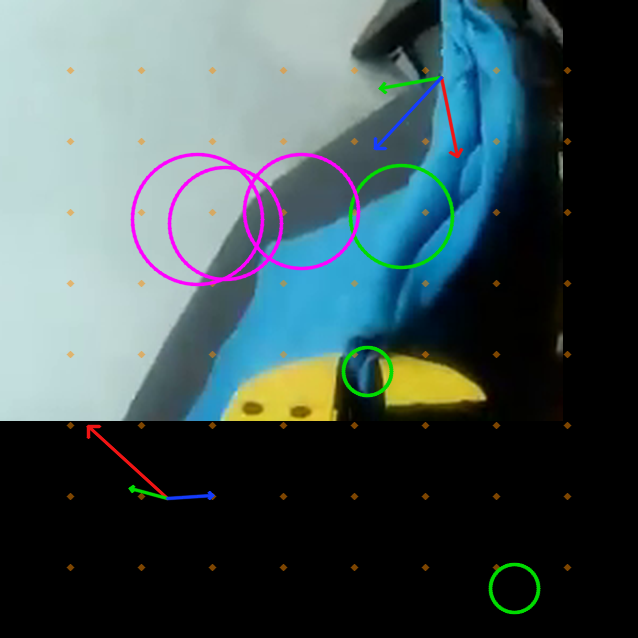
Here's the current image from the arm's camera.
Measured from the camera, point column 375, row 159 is 57.8 centimetres away.
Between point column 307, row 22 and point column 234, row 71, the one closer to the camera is point column 234, row 71.
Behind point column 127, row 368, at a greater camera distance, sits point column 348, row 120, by 54.8 centimetres.
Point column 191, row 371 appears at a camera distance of 59.5 centimetres.
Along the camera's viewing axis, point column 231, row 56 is 111.8 centimetres out.
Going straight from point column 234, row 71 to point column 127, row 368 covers 74.3 centimetres.
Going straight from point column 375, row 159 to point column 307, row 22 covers 92.1 centimetres.
